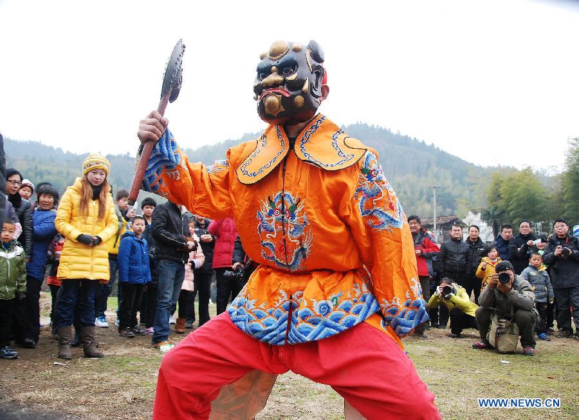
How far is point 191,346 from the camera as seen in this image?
241cm

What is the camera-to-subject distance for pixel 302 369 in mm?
2361

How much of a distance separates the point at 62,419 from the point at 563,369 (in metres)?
4.98

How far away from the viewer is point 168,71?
2.55 m

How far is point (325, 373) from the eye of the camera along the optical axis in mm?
2297

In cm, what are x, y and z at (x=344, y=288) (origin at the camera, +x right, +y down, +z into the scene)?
(26, 37, 245)

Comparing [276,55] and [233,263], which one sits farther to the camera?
[233,263]

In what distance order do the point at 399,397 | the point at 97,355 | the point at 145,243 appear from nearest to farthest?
the point at 399,397 → the point at 97,355 → the point at 145,243

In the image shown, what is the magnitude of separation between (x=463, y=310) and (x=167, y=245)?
4667 mm

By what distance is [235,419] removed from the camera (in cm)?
266

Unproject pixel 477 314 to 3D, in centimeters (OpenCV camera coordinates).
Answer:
(252, 139, 685)

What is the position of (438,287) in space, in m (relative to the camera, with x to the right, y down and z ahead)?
(2.36, 1.23, 8.12)

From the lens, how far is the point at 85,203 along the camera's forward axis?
208 inches

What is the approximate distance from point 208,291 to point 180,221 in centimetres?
149

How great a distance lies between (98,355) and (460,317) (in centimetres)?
531

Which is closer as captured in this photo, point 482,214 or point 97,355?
point 97,355

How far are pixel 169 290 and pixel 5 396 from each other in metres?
2.27

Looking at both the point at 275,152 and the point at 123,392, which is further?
the point at 123,392

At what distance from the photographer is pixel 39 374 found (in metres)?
4.44

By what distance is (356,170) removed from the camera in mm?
2523

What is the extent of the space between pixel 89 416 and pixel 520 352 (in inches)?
212

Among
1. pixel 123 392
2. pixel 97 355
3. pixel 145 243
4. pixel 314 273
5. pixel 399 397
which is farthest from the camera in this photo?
pixel 145 243

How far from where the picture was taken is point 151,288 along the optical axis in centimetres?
718
